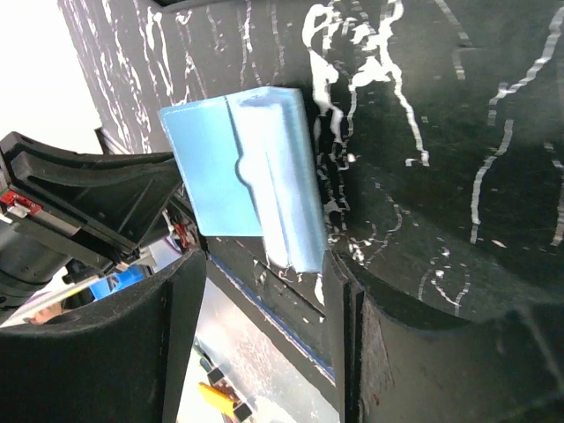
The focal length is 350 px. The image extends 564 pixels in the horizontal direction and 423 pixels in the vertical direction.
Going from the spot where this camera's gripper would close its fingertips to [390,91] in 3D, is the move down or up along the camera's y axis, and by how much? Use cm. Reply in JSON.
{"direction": "up", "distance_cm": 7.0}

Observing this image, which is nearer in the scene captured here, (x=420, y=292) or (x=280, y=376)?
(x=420, y=292)

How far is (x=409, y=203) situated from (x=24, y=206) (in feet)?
0.692

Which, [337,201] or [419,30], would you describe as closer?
[419,30]

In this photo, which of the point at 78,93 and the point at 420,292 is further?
the point at 78,93

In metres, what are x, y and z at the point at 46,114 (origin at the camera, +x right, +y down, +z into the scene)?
(-0.422, -0.180, 0.612)

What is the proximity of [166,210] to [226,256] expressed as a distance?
0.134 meters

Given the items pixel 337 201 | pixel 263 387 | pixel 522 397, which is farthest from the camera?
pixel 263 387

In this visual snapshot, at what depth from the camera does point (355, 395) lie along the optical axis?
0.091 meters

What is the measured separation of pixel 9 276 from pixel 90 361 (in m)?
0.221

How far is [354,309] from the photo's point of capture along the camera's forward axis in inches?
3.60

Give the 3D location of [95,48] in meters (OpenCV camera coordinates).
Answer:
(-0.255, -0.228, 0.468)

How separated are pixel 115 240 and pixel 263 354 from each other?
28.6cm

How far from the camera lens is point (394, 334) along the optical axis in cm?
6.2

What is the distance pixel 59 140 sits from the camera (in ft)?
2.122

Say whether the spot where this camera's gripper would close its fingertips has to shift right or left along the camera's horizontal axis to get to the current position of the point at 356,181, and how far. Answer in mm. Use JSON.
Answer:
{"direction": "right", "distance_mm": 48}

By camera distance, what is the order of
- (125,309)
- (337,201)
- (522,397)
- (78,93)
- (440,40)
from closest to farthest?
(522,397), (125,309), (440,40), (337,201), (78,93)

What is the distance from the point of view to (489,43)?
0.113m

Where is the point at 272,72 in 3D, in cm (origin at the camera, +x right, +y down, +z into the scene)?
(-0.6, -8.4, 20.4)

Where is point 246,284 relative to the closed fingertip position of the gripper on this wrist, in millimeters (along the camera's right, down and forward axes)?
(-34, 63, 251)

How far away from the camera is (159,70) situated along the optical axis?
333mm

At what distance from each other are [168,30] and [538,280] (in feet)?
0.989

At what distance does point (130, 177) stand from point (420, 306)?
225 millimetres

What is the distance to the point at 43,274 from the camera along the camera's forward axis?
0.234 m

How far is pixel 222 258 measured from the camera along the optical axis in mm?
427

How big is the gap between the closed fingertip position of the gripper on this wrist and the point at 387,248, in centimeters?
7.8

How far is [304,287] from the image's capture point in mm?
286
